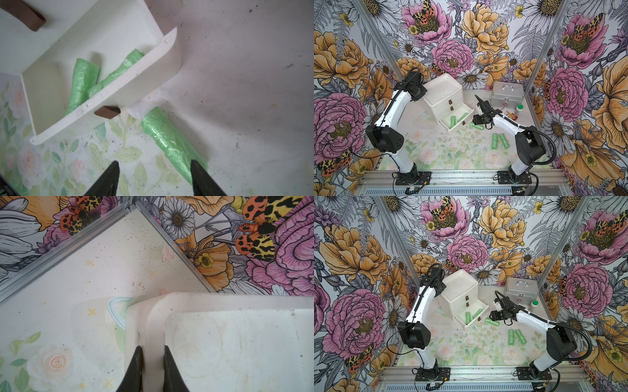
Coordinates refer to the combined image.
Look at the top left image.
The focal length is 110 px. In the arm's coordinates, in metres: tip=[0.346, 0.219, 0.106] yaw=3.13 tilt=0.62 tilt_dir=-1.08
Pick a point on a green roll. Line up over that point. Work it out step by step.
Green roll: pixel (166, 141)
Spot straight below the gripper: (168, 145)
Gap right in the image: about -0.003 m
Gap up in the image: about 0.005 m
Image right, in the arm's axes = (cos(yaw), sin(yaw)) = (cos(3.13), sin(3.13)) = (-1.000, 0.012)
Image up, in the arm's axes = (-sin(yaw), cos(yaw)) = (-0.012, -1.000)
Move = gap right * image right + gap up * image up = -0.003 * (-1.000, 0.012) + 0.005 * (-0.012, -1.000) = (0.003, -0.005) m
Goal = tip + move = (0.346, 0.219) + (0.003, -0.005) = (0.349, 0.214) m
Distance to move = sqrt(0.003^2 + (-0.005)^2) = 0.006 m
Lined up before the move (within 0.02 m)? 0.006 < 0.02, so yes
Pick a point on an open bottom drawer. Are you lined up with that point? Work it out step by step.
Open bottom drawer: pixel (135, 79)
Spot straight below the gripper: (168, 145)
Gap right in the image: about -0.033 m
Gap up in the image: about 0.078 m
Image right, in the arm's axes = (cos(yaw), sin(yaw)) = (cos(3.13), sin(3.13)) = (-1.000, 0.012)
Image up, in the arm's axes = (-sin(yaw), cos(yaw)) = (-0.012, -1.000)
Move = gap right * image right + gap up * image up = -0.033 * (-1.000, 0.012) + 0.078 * (-0.012, -1.000) = (0.032, -0.078) m
Goal = tip + move = (0.346, 0.219) + (0.032, -0.078) = (0.378, 0.141) m
Distance to move = sqrt(0.032^2 + (-0.078)^2) = 0.084 m
Lined up (within 0.02 m)? 0.084 >= 0.02, so no
